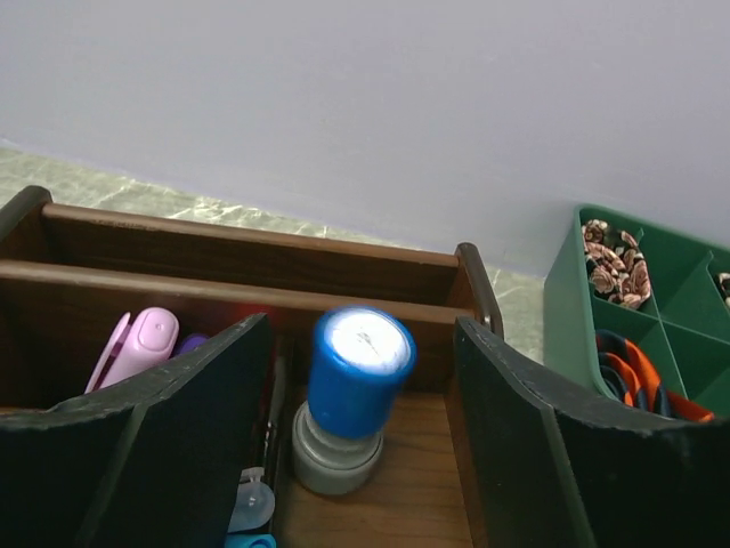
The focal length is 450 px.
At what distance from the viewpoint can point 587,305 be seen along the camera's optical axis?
0.277 meters

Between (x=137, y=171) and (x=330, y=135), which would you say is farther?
(x=137, y=171)

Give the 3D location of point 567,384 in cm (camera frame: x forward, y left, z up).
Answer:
(9.0, -3.9, -2.3)

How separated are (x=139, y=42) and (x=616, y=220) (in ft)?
1.413

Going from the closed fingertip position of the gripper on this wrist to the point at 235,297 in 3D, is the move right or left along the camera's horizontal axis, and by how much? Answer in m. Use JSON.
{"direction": "left", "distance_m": 0.044}

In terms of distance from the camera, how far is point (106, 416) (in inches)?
2.67

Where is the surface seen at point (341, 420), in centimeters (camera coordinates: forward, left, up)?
(13.4, 1.0, -4.4)

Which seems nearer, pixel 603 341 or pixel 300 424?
pixel 300 424

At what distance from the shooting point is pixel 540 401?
7.9 centimetres

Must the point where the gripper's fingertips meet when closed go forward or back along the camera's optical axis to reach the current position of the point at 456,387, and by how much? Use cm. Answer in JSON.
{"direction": "forward", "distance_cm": 3.5}

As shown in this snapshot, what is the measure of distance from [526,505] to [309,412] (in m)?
0.082

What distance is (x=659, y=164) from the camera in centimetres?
36.3

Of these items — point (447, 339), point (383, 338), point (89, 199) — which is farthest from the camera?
point (89, 199)

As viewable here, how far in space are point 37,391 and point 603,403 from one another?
0.192 meters

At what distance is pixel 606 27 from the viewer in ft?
1.024

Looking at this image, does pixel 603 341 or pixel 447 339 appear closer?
pixel 447 339

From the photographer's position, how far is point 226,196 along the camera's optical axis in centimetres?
43.9

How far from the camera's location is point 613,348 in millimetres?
290

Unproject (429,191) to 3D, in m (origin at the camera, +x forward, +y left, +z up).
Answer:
(0.407, -0.051, 0.073)

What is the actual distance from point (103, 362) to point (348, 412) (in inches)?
3.30

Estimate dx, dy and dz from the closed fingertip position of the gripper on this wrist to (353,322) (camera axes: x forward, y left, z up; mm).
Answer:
(-16, 1, 3)

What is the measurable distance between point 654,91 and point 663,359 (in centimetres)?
19.7

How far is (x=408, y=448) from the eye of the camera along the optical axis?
0.175 meters

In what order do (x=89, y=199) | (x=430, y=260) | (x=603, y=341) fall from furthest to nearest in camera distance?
(x=89, y=199), (x=603, y=341), (x=430, y=260)

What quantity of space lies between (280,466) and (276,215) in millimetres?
316

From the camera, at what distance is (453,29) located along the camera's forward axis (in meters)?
0.328

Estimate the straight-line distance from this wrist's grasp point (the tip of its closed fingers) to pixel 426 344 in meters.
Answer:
0.038
